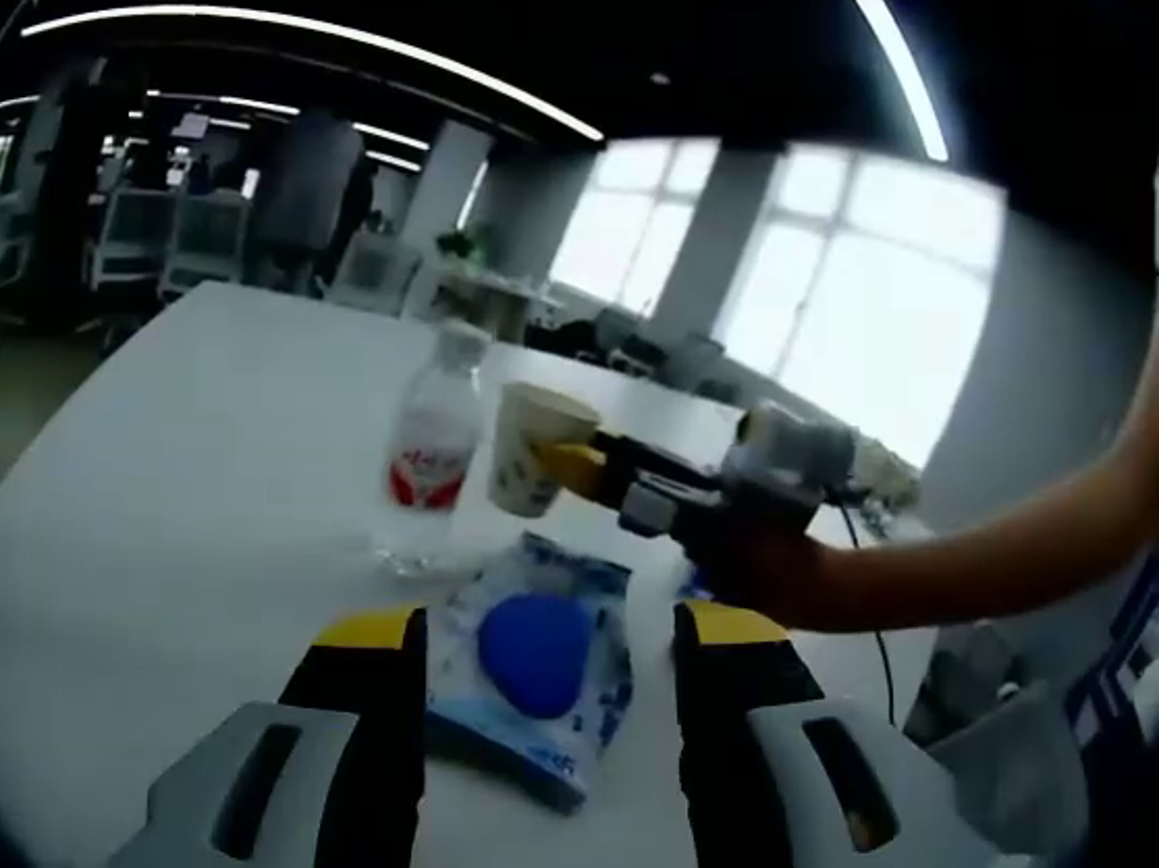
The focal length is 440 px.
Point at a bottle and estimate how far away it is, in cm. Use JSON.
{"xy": [437, 430], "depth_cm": 25.4}
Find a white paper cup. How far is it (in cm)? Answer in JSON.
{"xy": [538, 414], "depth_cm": 28.0}
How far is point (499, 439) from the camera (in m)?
0.302
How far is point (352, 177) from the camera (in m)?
1.809
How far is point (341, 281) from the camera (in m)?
1.937
